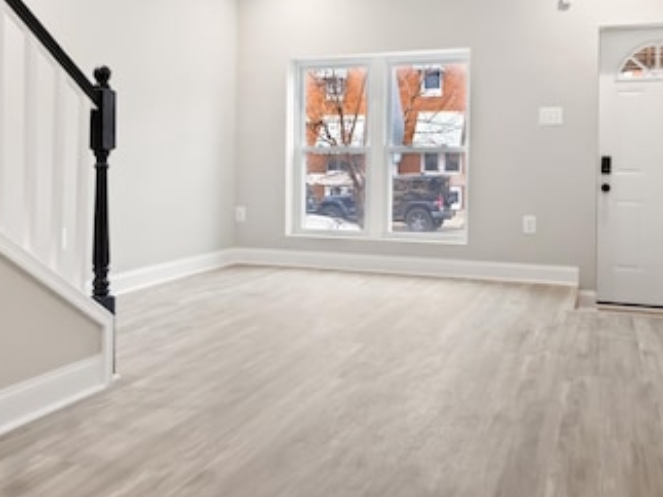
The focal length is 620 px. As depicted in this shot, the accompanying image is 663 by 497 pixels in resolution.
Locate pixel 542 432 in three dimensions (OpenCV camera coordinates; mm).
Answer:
(761, 649, 2242)

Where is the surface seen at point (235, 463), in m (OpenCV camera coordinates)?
(-0.30, 0.66, 2.05)

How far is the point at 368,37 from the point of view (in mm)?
5326

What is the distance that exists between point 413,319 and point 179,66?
2.89m

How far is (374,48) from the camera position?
17.4 feet

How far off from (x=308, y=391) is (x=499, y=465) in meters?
0.91

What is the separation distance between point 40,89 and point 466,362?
3.01 metres

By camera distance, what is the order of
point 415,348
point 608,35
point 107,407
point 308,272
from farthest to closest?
point 308,272 → point 608,35 → point 415,348 → point 107,407

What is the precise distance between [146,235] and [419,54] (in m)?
2.72

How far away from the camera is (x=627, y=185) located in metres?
4.61

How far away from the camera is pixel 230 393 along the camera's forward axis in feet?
8.68

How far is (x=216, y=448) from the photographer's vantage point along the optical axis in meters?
2.15

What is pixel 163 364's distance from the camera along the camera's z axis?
301 centimetres

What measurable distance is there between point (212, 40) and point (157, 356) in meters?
3.34

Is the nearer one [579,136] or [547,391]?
[547,391]

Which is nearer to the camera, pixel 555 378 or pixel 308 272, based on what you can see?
pixel 555 378

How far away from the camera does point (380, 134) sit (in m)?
5.50

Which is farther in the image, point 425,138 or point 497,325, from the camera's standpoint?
point 425,138

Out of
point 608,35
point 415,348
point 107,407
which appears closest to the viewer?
point 107,407

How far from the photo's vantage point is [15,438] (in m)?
2.23

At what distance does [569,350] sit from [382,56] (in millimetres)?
3200

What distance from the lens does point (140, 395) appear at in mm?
2625

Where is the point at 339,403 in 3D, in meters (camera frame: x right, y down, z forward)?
(0.04, 0.60, 2.53)
